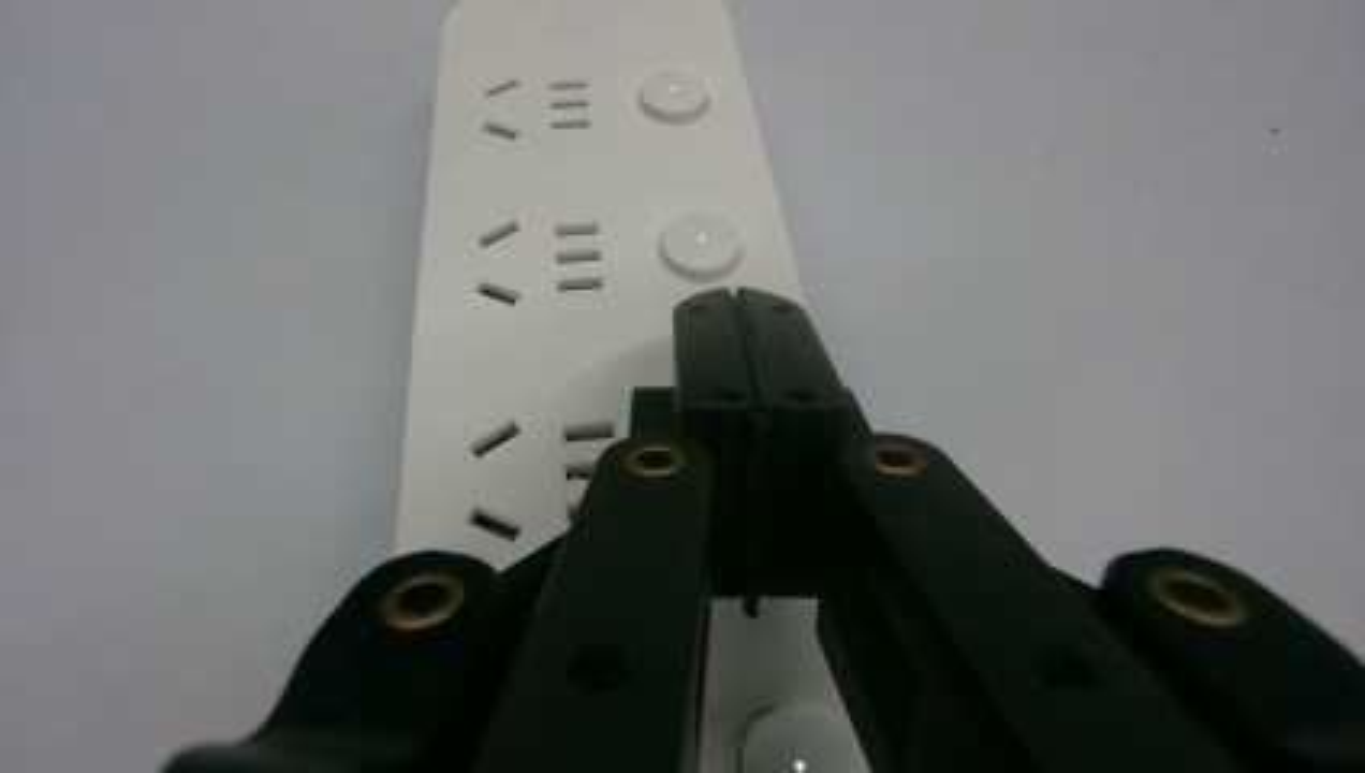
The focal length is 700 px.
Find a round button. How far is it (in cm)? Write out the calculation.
Location: (700, 246)
Edge pixels: (661, 246), (738, 246)
Span in pixels = 738 - 661 = 77 px
Physical span ≈ 1.4 cm
Depth = focal length · physical span / span in pixels = 700 · 1.4 / 77 = 12.7 cm
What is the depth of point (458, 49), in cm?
15.7
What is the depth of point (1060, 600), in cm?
5.7
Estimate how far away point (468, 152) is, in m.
0.14
